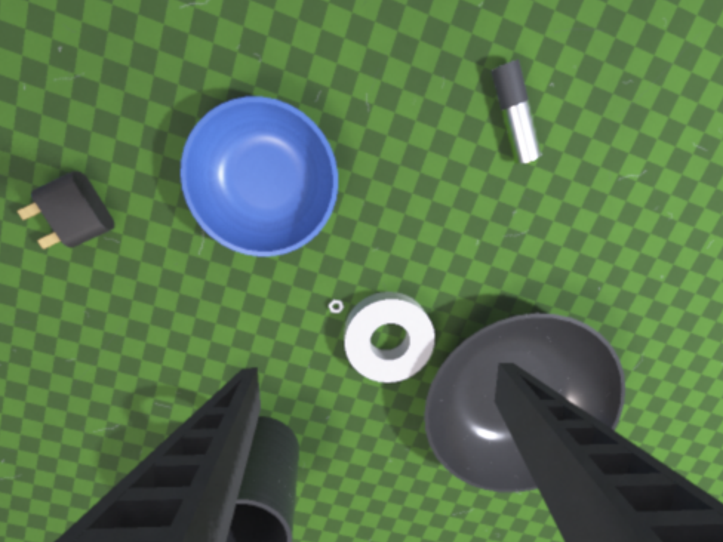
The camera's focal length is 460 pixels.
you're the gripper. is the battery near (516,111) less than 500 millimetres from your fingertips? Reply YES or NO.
YES
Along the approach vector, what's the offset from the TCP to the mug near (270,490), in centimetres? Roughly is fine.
About 13 centimetres
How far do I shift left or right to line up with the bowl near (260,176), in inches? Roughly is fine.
3 inches left
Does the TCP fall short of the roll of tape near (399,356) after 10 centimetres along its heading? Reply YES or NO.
YES
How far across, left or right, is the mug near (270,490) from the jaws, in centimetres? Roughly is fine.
6 centimetres left
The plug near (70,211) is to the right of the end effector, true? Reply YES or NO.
NO
